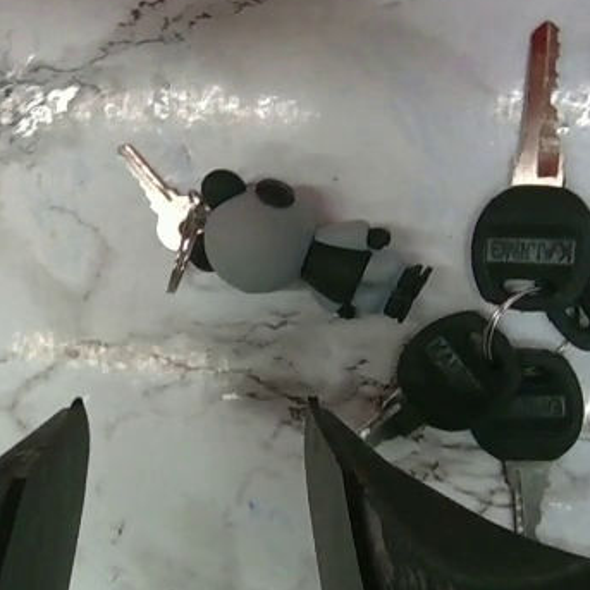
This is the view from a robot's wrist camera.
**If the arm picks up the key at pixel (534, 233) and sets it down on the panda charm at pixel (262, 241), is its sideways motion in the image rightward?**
No

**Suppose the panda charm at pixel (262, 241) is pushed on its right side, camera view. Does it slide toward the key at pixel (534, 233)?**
No

